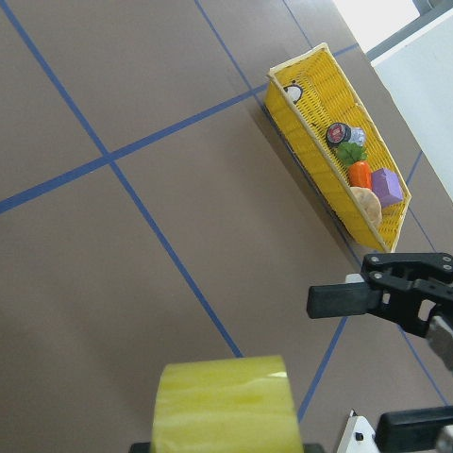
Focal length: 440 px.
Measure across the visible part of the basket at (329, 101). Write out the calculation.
Real size ≈ 38.9 cm
Edge pixels: (289, 61), (396, 246)
Size in pixels = √((396 − 289)² + (246 − 61)²) = 214 px
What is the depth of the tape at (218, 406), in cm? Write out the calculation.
Real size ≈ 4.8 cm
Edge pixels: (156, 404), (293, 404)
Size in pixels = 293 − 156 = 137 px
Distance from the camera = focal length × real size ÷ size in pixels = 440 × 4.8 ÷ 137 = 15.4 cm
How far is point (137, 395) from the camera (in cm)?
41.7
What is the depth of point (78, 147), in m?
0.479
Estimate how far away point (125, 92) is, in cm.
56.2
